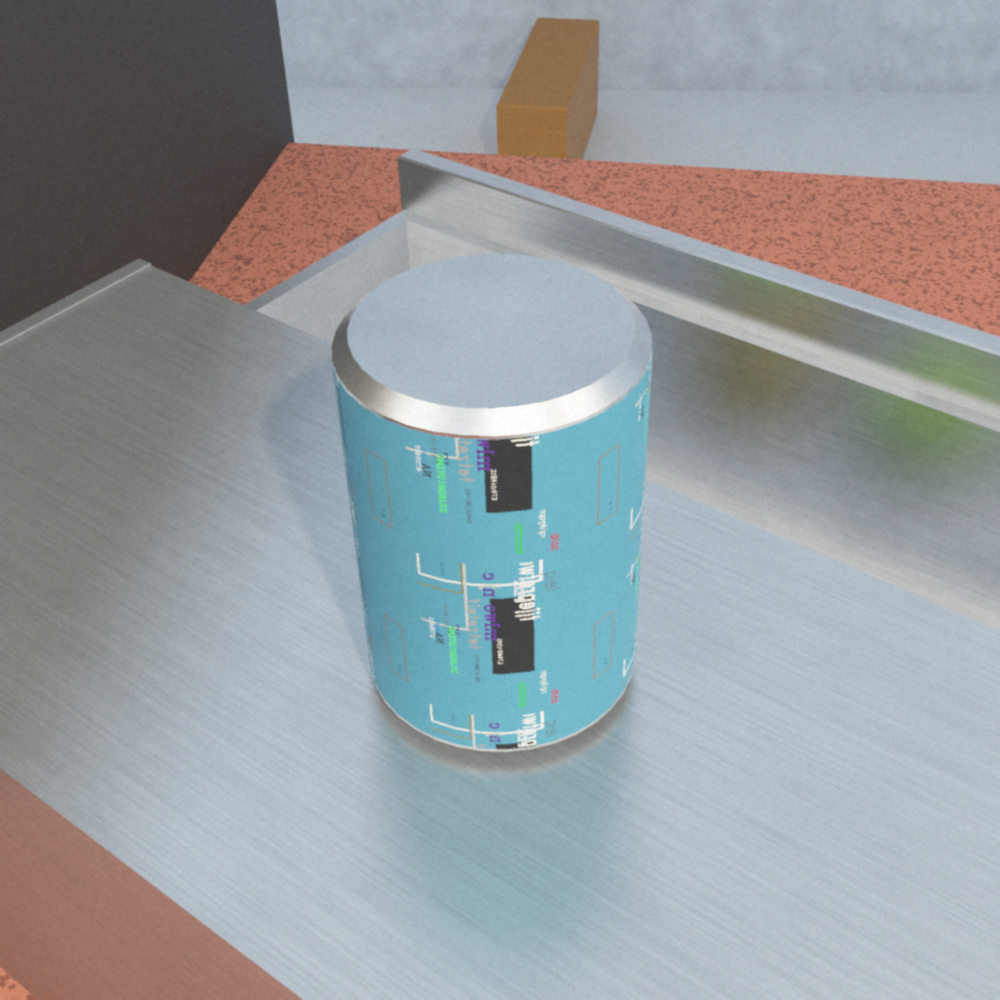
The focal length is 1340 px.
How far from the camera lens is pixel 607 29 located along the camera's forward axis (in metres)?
2.998

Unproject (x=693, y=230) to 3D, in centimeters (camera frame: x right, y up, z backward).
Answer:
(13.1, 18.3, -90.6)

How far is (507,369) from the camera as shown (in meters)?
0.292

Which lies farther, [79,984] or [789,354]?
[789,354]

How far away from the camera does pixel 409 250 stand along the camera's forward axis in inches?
26.29

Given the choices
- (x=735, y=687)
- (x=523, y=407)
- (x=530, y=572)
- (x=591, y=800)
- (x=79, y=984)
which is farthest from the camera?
(x=79, y=984)

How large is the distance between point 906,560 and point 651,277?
166 mm

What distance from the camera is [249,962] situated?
30.7cm

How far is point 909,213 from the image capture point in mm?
917

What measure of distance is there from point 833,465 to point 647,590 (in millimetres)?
207

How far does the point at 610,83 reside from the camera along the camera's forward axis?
10.093 ft

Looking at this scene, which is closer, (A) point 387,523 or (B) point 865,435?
(A) point 387,523

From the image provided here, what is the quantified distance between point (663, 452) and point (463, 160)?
44.6 centimetres

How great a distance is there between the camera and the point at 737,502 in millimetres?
619

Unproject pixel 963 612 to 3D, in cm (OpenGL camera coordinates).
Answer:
(19.8, -4.8, -57.1)

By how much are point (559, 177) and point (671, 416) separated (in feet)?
1.339

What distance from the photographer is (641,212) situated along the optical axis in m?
0.928

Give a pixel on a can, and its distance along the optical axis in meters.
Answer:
[496, 493], 0.290 meters
